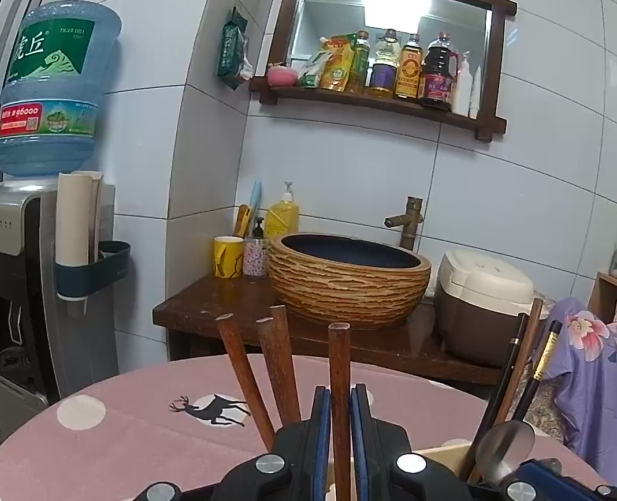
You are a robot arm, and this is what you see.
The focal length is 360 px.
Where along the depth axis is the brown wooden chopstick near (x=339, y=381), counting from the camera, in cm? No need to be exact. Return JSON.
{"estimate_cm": 11}
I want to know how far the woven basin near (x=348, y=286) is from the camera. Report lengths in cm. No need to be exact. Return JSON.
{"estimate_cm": 67}
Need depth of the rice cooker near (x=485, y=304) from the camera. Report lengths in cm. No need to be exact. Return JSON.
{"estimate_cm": 58}
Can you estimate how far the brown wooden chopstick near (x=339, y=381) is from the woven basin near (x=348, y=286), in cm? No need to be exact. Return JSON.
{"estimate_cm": 56}
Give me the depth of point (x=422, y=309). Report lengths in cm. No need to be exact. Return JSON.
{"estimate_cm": 91}
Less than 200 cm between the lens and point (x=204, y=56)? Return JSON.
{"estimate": true}
